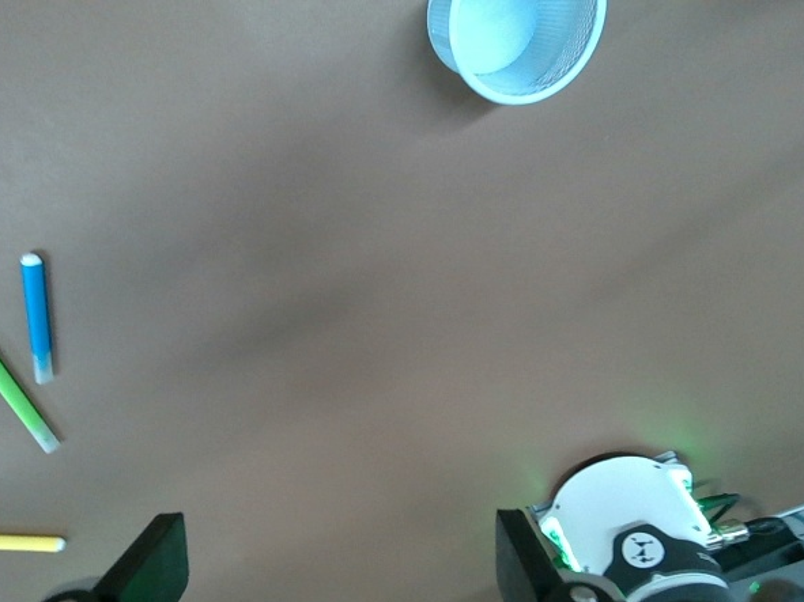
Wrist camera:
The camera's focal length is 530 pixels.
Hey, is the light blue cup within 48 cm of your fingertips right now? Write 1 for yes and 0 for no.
1
